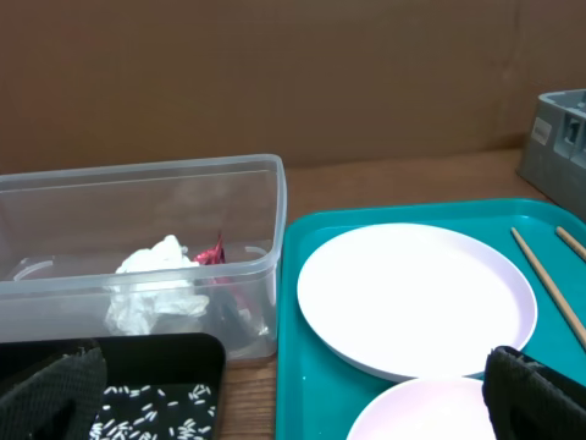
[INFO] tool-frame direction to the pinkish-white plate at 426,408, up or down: down
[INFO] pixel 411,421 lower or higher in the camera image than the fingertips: lower
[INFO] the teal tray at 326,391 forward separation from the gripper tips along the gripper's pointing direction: 12.3 centimeters
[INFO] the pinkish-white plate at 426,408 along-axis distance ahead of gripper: 8.0 centimeters
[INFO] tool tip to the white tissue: 18.5 centimeters
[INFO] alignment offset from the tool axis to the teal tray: 2.1 centimeters to the right, 15.3 centimeters down
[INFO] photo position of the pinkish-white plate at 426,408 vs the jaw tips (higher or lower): lower
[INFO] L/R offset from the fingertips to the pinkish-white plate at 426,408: 7.3 centimeters to the right
